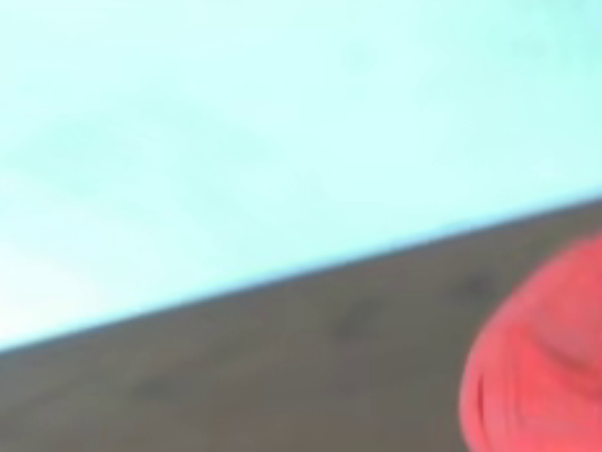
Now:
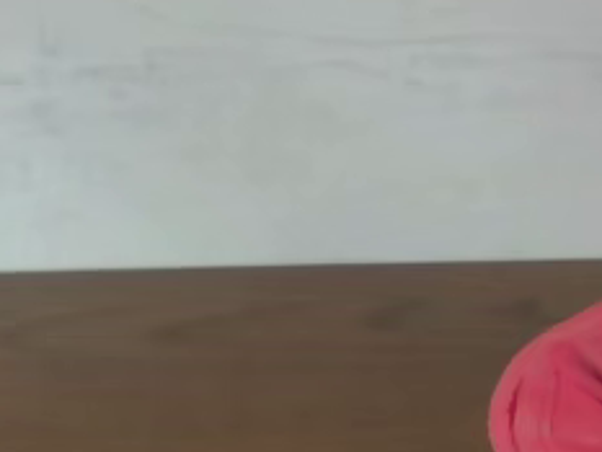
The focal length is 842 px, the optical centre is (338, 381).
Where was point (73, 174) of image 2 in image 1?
[16, 253]
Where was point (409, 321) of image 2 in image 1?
[368, 327]
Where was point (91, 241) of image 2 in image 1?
[50, 310]
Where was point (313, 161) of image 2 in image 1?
[242, 188]
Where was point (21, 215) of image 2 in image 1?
out of view
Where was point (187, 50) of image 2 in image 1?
[94, 114]
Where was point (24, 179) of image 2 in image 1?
out of view
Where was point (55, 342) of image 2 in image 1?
[42, 425]
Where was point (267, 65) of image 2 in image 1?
[174, 111]
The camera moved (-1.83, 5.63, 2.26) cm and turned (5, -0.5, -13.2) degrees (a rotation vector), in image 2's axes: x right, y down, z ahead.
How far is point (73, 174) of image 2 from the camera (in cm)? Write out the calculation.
In image 1: (16, 253)
Lens distortion: small
Without the rotation = (16, 253) rotated by (-5, 0.5, 13.2) degrees = (57, 259)
Shift in y = 259 - 174 = 85 px
Pixels from centre = 259 - 381 = -122 px
Depth = (focal length × move down - pixels from centre × move ahead) / shift = (842 × 5.63 - (-122) × 2.26) / 85 = (4740.46 - (-275.72)) / 85 = 5016.18 / 85 = 59.0 cm
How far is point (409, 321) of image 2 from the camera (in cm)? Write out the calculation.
In image 1: (368, 327)
Lens distortion: small
Without the rotation = (368, 327) rotated by (-5, 0.5, 13.2) degrees = (378, 409)
Shift in y = 409 - 321 = 88 px
Pixels from centre = 409 - 381 = 28 px
Depth = (focal length × move down - pixels from centre × move ahead) / shift = (842 × 5.63 - 28 × 2.26) / 88 = (4740.46 - 63.28) / 88 = 4677.18 / 88 = 53.1 cm
